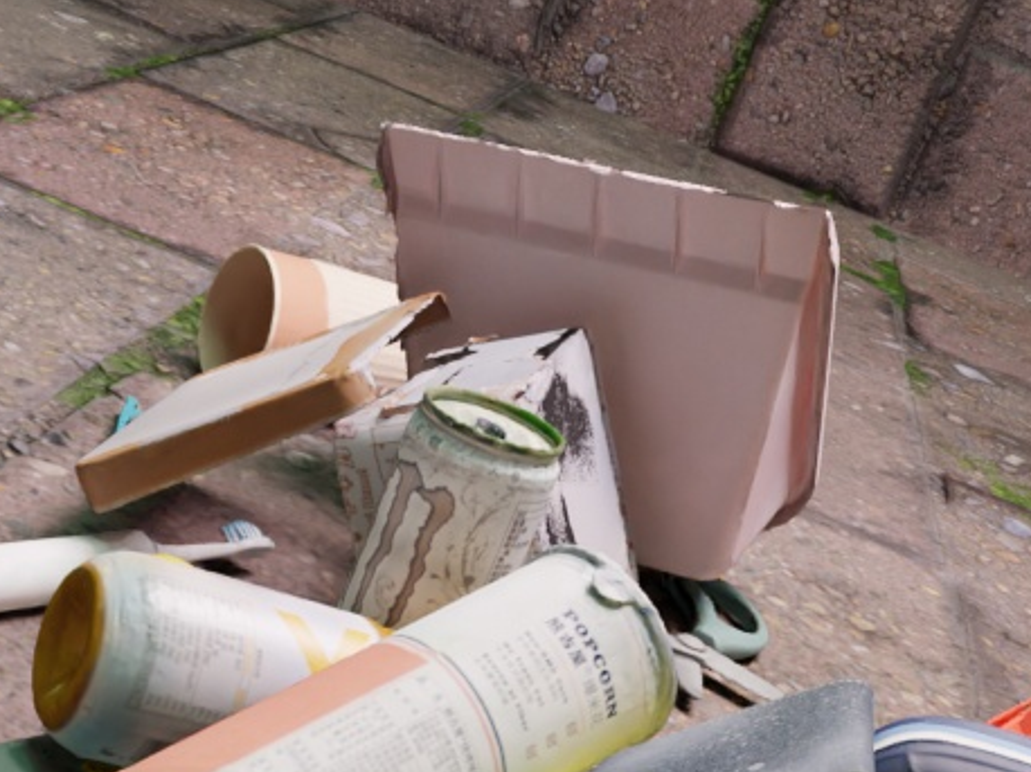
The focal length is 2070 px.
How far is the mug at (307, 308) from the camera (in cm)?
114.7
